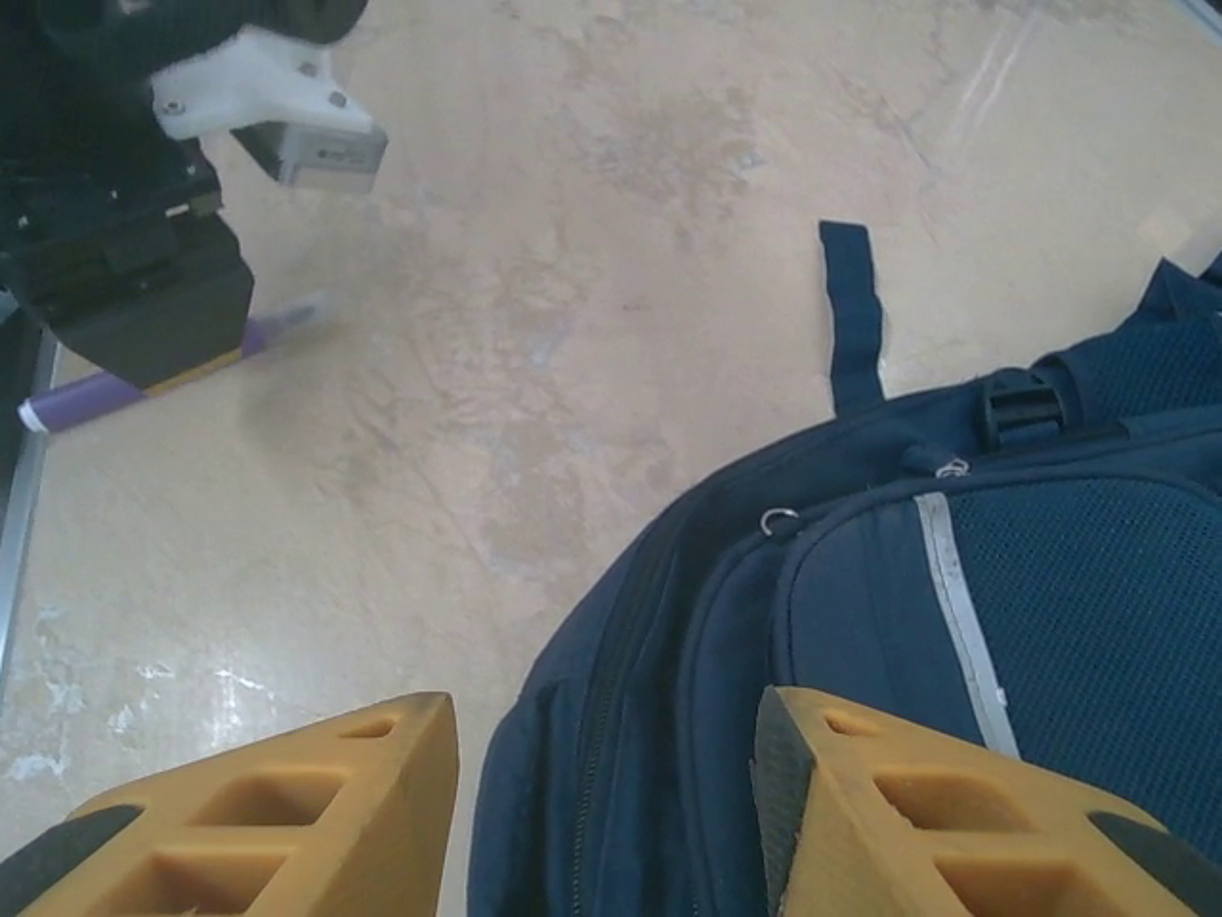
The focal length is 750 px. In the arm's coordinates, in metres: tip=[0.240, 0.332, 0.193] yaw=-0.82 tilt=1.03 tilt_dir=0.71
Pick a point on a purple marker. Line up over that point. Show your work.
Purple marker: at (96, 396)
Going straight down, the gripper lands at: (578, 824)
Gap right in the picture ~ -0.207 m
Gap up in the picture ~ 0.165 m
Picture right, in the arm's axes = (cos(yaw), sin(yaw)) = (cos(-0.82), sin(-0.82)) = (0.682, -0.731)
Picture up, in the arm's axes = (-sin(yaw), cos(yaw)) = (0.731, 0.682)
Move = gap right * picture right + gap up * picture up = -0.207 * (0.682, -0.731) + 0.165 * (0.731, 0.682) = (-0.021, 0.264) m
New position = tip + move = (0.240, 0.332) + (-0.021, 0.264) = (0.219, 0.596) m
Length of the move = sqrt((-0.021)**2 + 0.264**2) = 0.265 m
Lined up before moving (within 0.02 m)? 0.265 >= 0.02, so no
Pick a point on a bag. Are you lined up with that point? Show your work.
Bag: at (982, 558)
Going straight down, the gripper lands at: (578, 824)
Gap right in the picture ~ 0.115 m
Gap up in the picture ~ 0.070 m
Picture right, in the arm's axes = (cos(yaw), sin(yaw)) = (cos(-0.82), sin(-0.82)) = (0.682, -0.731)
Picture up, in the arm's axes = (-sin(yaw), cos(yaw)) = (0.731, 0.682)
Move = gap right * picture right + gap up * picture up = 0.115 * (0.682, -0.731) + 0.070 * (0.731, 0.682) = (0.130, -0.036) m
New position = tip + move = (0.240, 0.332) + (0.130, -0.036) = (0.370, 0.296) m
Length of the move = sqrt(0.130**2 + (-0.036)**2) = 0.135 m
Lined up (within 0.02 m)? 0.135 >= 0.02, so no
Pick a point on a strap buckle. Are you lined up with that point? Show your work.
Strap buckle: at (1024, 409)
Going straight down, the gripper lands at: (578, 824)
Gap right in the picture ~ 0.164 m
Gap up in the picture ~ 0.144 m
Picture right, in the arm's axes = (cos(yaw), sin(yaw)) = (cos(-0.82), sin(-0.82)) = (0.682, -0.731)
Picture up, in the arm's axes = (-sin(yaw), cos(yaw)) = (0.731, 0.682)
Move = gap right * picture right + gap up * picture up = 0.164 * (0.682, -0.731) + 0.144 * (0.731, 0.682) = (0.217, -0.022) m
New position = tip + move = (0.240, 0.332) + (0.217, -0.022) = (0.457, 0.310) m
Length of the move = sqrt(0.217**2 + (-0.022)**2) = 0.218 m
Lined up (within 0.02 m)? 0.218 >= 0.02, so no
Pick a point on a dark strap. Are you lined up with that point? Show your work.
Dark strap: at (846, 239)
Going straight down, the gripper lands at: (578, 824)
Gap right in the picture ~ 0.132 m
Gap up in the picture ~ 0.281 m
Picture right, in the arm's axes = (cos(yaw), sin(yaw)) = (cos(-0.82), sin(-0.82)) = (0.682, -0.731)
Picture up, in the arm's axes = (-sin(yaw), cos(yaw)) = (0.731, 0.682)
Move = gap right * picture right + gap up * picture up = 0.132 * (0.682, -0.731) + 0.281 * (0.731, 0.682) = (0.295, 0.095) m
New position = tip + move = (0.240, 0.332) + (0.295, 0.095) = (0.535, 0.427) m
Length of the move = sqrt(0.295**2 + 0.095**2) = 0.310 m
Lined up (within 0.02 m)? 0.310 >= 0.02, so no
